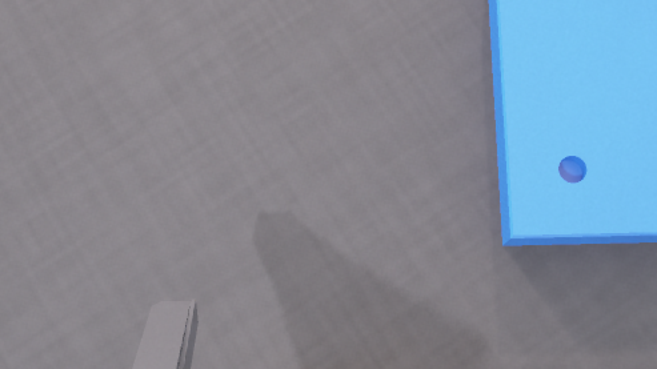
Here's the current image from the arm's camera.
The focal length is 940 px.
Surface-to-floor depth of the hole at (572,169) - 0.004m
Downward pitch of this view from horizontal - 79°
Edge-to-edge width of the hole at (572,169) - 0.005m
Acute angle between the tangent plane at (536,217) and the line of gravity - 90°
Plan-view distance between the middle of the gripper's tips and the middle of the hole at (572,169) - 0.034m
